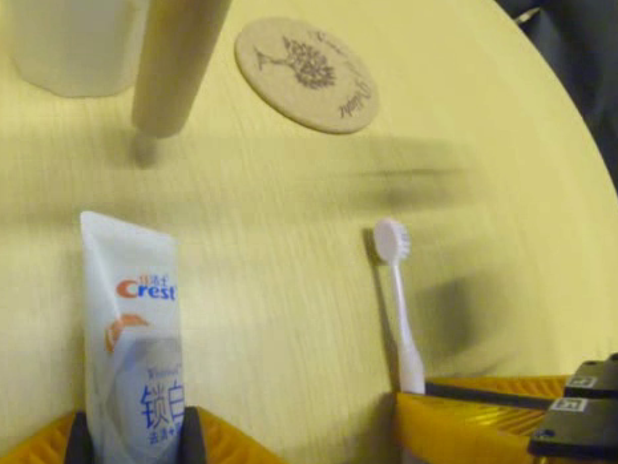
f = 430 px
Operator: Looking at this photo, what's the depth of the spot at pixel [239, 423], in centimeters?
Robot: Looks like 15.5 centimeters.
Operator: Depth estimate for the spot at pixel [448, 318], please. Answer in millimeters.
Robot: 236 millimeters from the camera.
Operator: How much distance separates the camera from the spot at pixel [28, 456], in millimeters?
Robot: Looks like 87 millimeters.
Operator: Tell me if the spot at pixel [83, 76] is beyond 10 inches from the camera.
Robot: No
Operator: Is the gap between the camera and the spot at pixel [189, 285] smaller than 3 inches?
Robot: No
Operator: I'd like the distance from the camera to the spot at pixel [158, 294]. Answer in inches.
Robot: It's roughly 4.7 inches from the lens.
